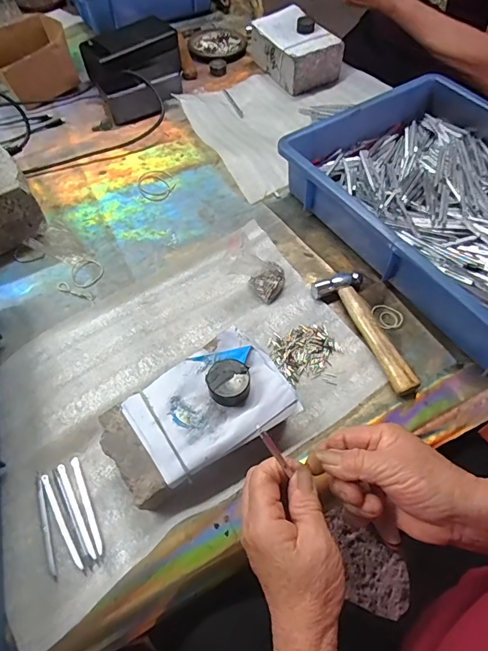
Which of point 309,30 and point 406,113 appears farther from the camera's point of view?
point 309,30

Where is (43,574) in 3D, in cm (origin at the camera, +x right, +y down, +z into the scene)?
(-16.2, 20.1, 34.0)

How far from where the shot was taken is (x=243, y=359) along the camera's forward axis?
1.307 ft

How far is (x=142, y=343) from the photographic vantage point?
0.449 meters

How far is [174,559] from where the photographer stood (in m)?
0.357

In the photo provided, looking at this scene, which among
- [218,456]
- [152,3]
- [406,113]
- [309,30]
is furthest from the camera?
[152,3]

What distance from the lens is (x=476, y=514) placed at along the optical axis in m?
0.270

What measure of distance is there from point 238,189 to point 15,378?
370mm

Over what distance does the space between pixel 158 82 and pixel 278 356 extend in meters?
0.485

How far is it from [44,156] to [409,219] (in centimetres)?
53.0

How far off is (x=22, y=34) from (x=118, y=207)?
0.430 meters

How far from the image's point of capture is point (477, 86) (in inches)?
27.28

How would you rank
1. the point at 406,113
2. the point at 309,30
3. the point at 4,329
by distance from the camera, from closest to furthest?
the point at 4,329, the point at 406,113, the point at 309,30

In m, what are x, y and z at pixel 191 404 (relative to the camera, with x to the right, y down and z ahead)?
(-0.047, 0.071, 0.379)

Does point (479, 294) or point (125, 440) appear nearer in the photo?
point (125, 440)

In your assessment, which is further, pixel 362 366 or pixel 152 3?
pixel 152 3

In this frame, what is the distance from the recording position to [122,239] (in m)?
0.545

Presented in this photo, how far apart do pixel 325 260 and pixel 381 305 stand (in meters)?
0.090

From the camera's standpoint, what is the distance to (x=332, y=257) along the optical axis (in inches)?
20.65

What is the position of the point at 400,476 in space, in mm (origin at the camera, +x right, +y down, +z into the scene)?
(104, 101, 280)

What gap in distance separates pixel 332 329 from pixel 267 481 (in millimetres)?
223

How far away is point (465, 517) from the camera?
0.271 m

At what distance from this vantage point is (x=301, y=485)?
0.294 m
